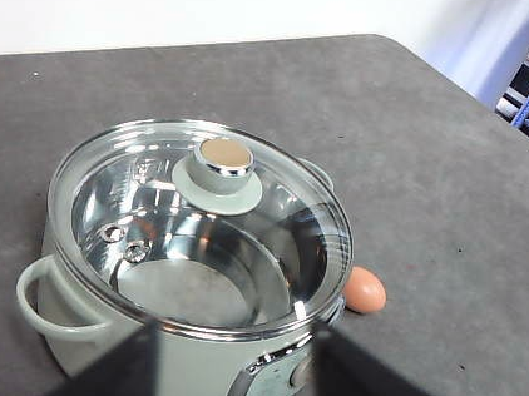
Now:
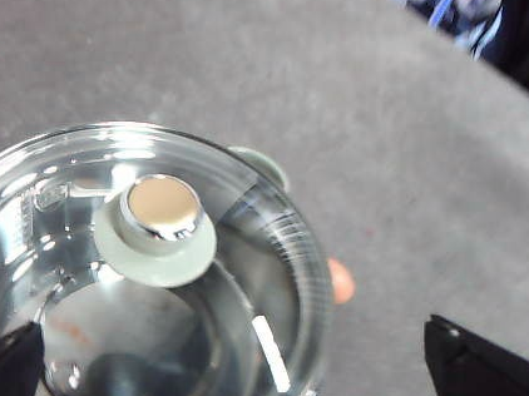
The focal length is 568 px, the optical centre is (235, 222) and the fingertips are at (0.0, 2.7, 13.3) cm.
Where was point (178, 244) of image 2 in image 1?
[231, 186]
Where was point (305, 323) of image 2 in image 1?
[327, 279]
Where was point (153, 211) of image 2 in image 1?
[217, 157]
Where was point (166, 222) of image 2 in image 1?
[225, 165]
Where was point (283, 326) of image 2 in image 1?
[307, 280]
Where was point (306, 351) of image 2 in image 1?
[323, 295]
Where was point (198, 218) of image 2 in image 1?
[249, 168]
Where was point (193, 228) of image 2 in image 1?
[244, 174]
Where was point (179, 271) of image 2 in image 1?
[231, 205]
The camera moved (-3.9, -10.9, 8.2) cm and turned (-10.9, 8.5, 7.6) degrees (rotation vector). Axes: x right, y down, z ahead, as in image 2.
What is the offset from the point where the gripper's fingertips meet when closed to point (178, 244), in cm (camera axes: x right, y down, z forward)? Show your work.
Match in image 1: (231, 186)
Lens distortion: small
Without the rotation = (231, 186) rotated by (10.9, -8.5, -7.6) degrees = (132, 80)
Parallax in y = 80 - 244 = -164 px
Pixels from centre = 80 - 222 = -142 px
Depth = (focal length * move down - pixels from centre * move ahead) / parallax = (568 * (-10.9) - (-142) * 8.2) / (-164) = (-6191.2 - (-1164.4)) / (-164) = -5026.8 / (-164) = 30.7 cm
Right of the camera = (x - centre x) * depth / focal length = (178 - 235) * 30.7 / 568 = -3.1 cm
Down from the camera = (y - centre y) * depth / focal length = (244 - 222) * 30.7 / 568 = 1.2 cm
From the fingertips = (right, down, depth) - fingertips = (-3.1, 1.2, 30.7) - (0.0, 2.7, 13.3) = (-3.1, -1.5, 17.4) cm
Between the fingers? no
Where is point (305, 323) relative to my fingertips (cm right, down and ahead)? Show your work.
Match in image 1: (327, 279)
Lens distortion: small
Without the rotation = (327, 279) rotated by (10.9, -8.5, -7.6) degrees = (241, 164)
Parallax in y = 164 - 323 = -159 px
Pixels from centre = 164 - 222 = -58 px
Depth = (focal length * move down - pixels from centre * move ahead) / parallax = (568 * (-10.9) - (-58) * 8.2) / (-159) = (-6191.2 - (-475.6)) / (-159) = -5715.6 / (-159) = 35.9 cm
Right of the camera = (x - centre x) * depth / focal length = (305 - 235) * 35.9 / 568 = 4.4 cm
Down from the camera = (y - centre y) * depth / focal length = (323 - 222) * 35.9 / 568 = 6.4 cm
From the fingertips = (right, down, depth) - fingertips = (4.4, 6.4, 35.9) - (0.0, 2.7, 13.3) = (4.4, 3.7, 22.6) cm
Between the fingers? no
